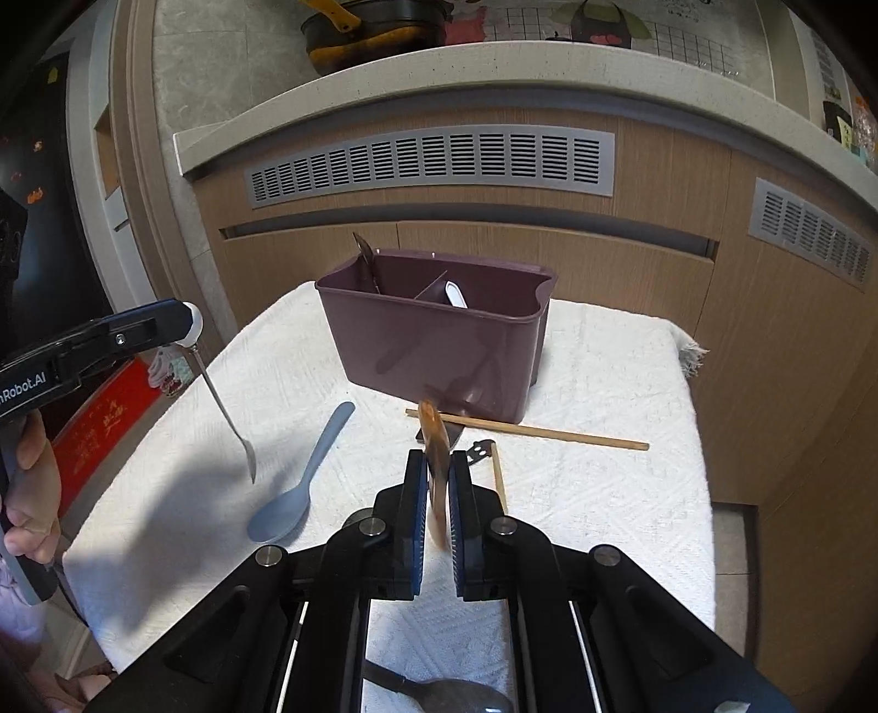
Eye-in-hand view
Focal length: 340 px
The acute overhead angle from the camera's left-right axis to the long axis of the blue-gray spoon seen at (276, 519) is 69°.
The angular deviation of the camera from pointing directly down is 53°.
